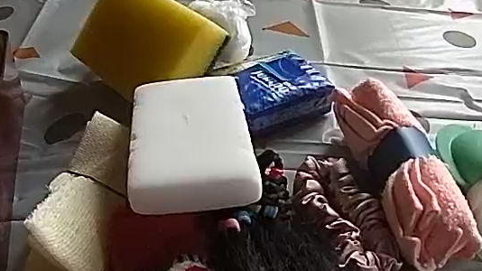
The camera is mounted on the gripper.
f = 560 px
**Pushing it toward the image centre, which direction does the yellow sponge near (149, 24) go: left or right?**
right

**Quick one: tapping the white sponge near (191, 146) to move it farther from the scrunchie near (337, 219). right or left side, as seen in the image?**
right

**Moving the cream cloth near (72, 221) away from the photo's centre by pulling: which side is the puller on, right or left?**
left

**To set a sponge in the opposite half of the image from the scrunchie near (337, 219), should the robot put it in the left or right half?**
left

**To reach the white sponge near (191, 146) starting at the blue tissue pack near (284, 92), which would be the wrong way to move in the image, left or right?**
right

